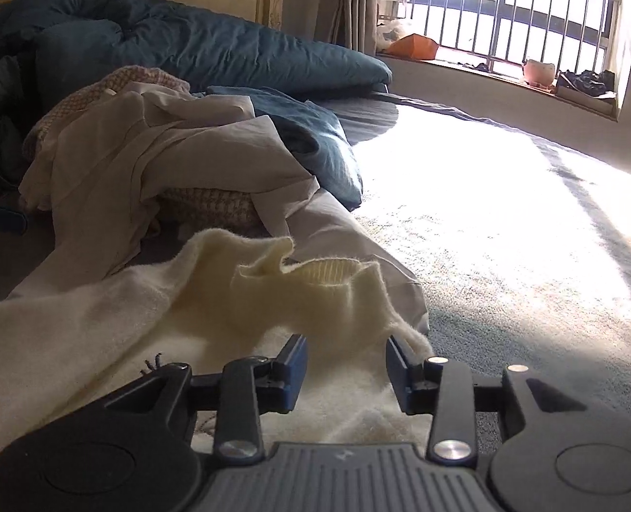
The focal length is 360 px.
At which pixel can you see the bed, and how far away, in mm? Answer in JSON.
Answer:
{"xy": [558, 288], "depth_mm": 347}

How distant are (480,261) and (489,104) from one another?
1703 millimetres

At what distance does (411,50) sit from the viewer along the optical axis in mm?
1795

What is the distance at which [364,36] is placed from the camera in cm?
172.9

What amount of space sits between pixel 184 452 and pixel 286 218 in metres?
0.303

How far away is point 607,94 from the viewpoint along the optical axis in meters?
1.345

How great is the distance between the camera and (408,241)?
0.414m

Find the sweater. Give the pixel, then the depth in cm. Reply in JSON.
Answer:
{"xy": [109, 327], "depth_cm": 24.6}

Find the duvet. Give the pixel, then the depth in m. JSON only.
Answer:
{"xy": [183, 40], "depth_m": 0.758}

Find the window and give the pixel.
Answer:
(509, 6)

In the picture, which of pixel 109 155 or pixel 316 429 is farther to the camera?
pixel 109 155

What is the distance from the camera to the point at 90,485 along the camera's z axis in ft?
0.138

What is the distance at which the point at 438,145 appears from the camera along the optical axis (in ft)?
2.491

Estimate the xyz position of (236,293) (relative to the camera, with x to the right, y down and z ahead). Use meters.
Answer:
(-0.060, 0.028, 0.272)

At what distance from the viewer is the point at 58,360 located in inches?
8.59

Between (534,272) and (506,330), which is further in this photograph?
(534,272)

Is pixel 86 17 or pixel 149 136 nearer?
pixel 149 136

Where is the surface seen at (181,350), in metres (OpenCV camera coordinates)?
(-0.101, 0.071, 0.253)

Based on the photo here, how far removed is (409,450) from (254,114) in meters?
0.468

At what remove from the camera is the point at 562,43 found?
1701 mm

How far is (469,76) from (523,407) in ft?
6.708
